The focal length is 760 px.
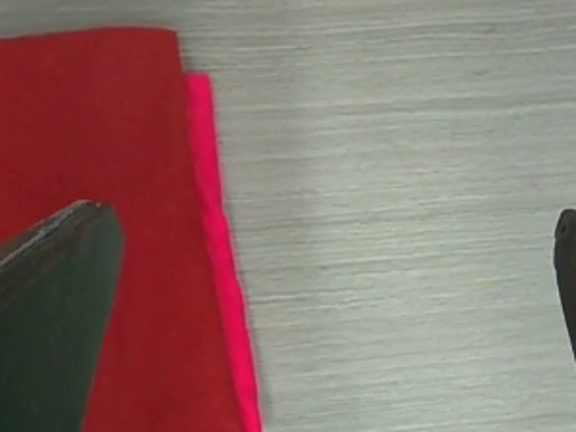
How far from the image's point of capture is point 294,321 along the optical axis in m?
0.459

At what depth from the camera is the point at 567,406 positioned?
0.460 meters

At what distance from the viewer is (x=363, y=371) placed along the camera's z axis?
1.509 feet

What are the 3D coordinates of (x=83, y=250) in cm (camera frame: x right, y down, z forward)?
(-3.5, 0.6, 13.6)

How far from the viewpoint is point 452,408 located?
1.511 feet

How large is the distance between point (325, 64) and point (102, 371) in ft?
0.702

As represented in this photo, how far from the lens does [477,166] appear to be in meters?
0.454

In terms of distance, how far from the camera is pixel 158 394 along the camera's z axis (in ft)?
1.403

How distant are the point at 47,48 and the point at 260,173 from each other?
0.141 m

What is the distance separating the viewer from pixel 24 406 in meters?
0.112

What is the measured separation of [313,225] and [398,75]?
10.4 centimetres

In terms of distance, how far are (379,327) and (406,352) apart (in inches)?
0.87

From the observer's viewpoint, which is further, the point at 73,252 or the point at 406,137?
the point at 406,137

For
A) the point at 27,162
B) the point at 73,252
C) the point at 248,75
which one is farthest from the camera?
the point at 248,75

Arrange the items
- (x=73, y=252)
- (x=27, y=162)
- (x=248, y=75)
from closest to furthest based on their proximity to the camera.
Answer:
(x=73, y=252), (x=27, y=162), (x=248, y=75)

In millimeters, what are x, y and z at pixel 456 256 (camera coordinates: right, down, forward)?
(102, 24, 456)

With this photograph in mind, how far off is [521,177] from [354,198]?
0.104 m

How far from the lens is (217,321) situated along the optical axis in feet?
1.422

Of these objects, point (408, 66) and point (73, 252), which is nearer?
point (73, 252)

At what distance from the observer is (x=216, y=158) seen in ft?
1.470

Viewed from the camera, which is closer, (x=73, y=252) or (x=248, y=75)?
(x=73, y=252)

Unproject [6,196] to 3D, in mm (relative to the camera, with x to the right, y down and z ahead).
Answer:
(-152, -11, 423)

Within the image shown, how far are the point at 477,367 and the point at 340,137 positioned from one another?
0.529 ft
